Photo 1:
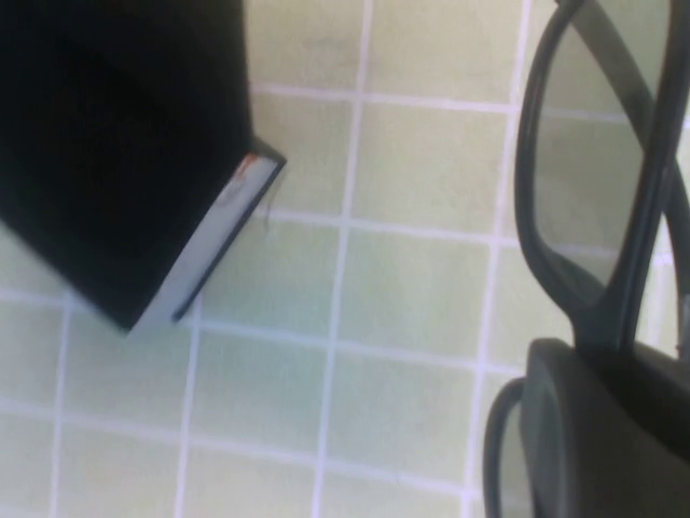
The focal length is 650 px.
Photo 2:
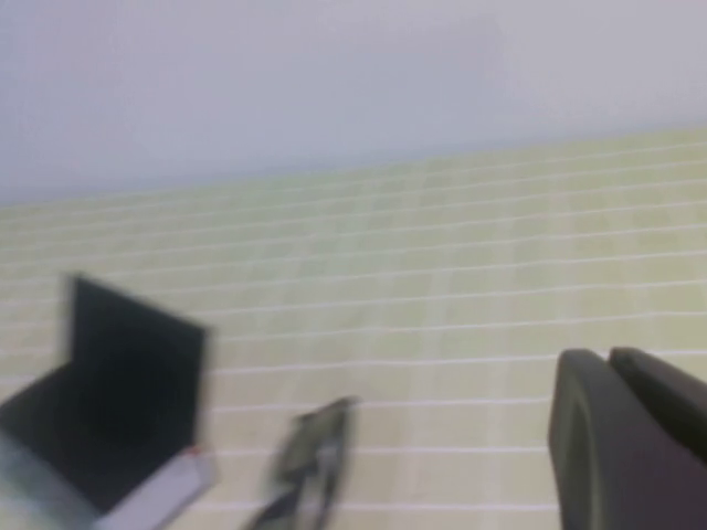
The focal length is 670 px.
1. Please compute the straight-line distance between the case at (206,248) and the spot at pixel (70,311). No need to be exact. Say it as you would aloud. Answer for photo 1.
Six centimetres.
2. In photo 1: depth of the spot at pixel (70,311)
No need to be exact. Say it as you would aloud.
Twenty-three centimetres.
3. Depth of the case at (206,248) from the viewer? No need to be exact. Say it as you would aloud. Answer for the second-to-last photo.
Twenty-one centimetres.
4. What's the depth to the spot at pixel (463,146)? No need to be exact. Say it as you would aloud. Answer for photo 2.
Seventy-seven centimetres.
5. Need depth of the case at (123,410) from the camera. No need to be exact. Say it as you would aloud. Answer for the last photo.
Forty-three centimetres.
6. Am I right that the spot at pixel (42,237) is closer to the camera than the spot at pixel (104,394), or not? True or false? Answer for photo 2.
False.
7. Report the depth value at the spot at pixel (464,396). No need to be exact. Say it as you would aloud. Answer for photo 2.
Forty-four centimetres.
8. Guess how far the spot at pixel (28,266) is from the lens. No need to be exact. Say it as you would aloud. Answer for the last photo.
Seventy-nine centimetres.
